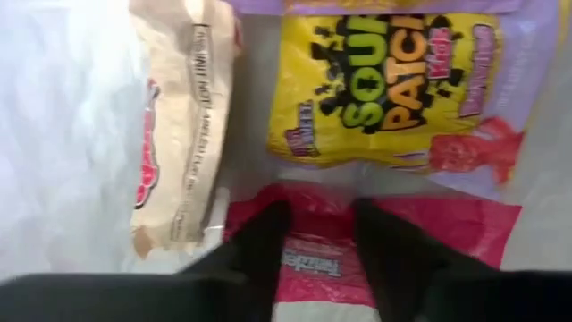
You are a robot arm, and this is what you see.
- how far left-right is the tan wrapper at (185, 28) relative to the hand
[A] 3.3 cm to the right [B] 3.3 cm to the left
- [B]
